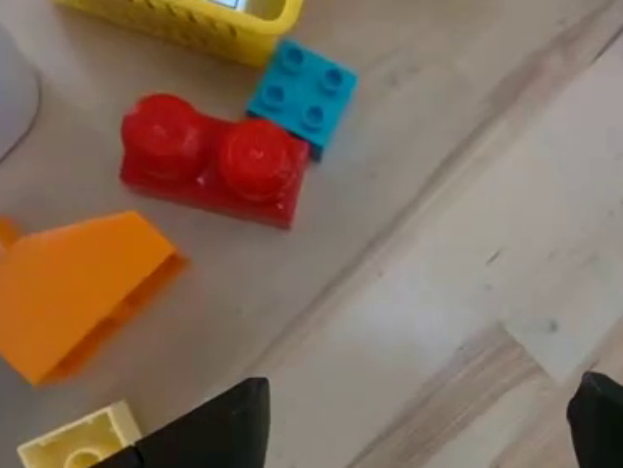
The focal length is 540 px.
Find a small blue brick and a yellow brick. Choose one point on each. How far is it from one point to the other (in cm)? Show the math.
Small blue brick: pixel (304, 91), depth ≈ 20.0 cm
Yellow brick: pixel (82, 442), depth ≈ 18.1 cm
Gap across the image ≈ 14.5 cm
Depth gap = 20.0 − 18.1 = 1.9 cm
Distance = √(gap across the image² + depth gap²) = √(14.5² + 1.9²) = 14.6 cm
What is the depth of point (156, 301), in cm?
20.8
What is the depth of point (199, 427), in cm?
8.1
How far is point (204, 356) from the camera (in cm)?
21.0
